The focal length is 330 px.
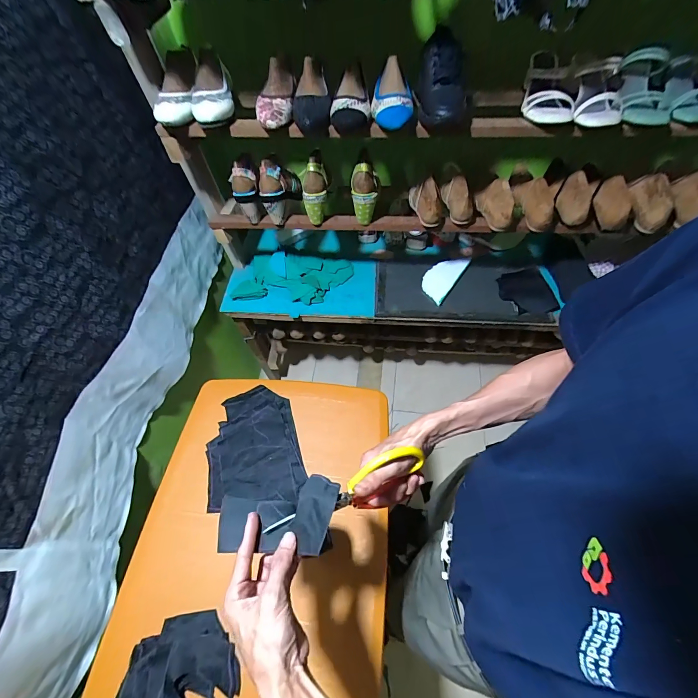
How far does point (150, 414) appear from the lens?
883 mm

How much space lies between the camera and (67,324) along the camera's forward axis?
614 millimetres

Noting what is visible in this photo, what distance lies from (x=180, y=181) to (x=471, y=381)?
4.658 ft

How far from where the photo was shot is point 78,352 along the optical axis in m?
0.643

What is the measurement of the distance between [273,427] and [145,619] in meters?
0.396

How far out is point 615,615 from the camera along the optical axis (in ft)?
0.568

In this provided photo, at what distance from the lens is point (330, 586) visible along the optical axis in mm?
585

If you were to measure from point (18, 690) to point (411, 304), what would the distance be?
1.136m

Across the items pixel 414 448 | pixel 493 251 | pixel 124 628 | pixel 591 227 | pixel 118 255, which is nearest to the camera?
pixel 414 448

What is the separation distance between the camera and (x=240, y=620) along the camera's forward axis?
0.332 meters

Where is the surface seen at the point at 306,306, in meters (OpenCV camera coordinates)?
(-0.142, -0.139, 1.085)

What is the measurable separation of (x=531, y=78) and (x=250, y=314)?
0.960m

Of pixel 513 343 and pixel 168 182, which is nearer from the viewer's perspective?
pixel 168 182

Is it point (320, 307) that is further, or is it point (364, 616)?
point (320, 307)

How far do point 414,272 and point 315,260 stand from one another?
0.353 metres

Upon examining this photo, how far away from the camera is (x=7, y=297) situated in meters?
0.518

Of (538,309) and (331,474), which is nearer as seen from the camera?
(331,474)

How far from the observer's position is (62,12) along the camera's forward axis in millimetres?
573

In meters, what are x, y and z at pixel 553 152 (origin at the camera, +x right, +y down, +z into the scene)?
(0.589, -0.566, 0.945)

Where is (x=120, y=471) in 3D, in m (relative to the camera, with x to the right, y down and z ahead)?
(-0.536, 0.287, 0.769)

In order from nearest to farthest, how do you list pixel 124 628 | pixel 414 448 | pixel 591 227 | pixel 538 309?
pixel 414 448 < pixel 124 628 < pixel 591 227 < pixel 538 309

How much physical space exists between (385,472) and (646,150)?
1.244 m

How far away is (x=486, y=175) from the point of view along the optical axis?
3.318ft
